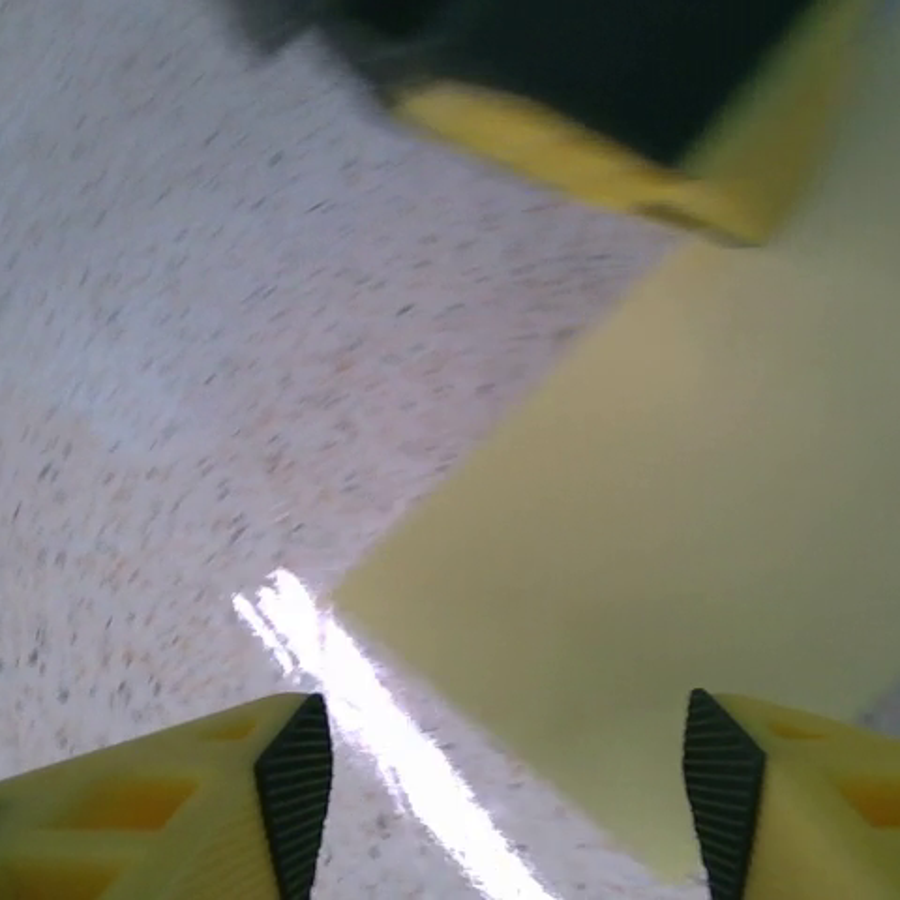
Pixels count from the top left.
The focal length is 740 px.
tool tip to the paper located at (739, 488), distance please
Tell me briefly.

108 mm in a straight line.

